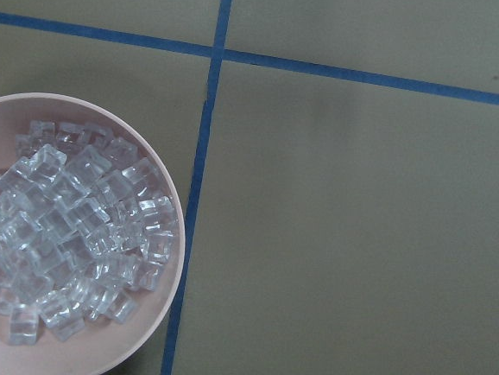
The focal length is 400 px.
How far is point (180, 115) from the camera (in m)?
0.368
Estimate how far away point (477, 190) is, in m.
0.374
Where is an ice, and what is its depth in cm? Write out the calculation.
Pixel: (24, 318)
Endpoints: (22, 343), (25, 304)
Apparent size = √((25 − 22)² + (343 − 304)²) = 39 px
Actual size ≈ 3.0 cm
Depth = focal length × actual size ÷ apparent size = 400 × 3.0 ÷ 39 = 30.8 cm
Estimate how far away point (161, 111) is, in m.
0.368
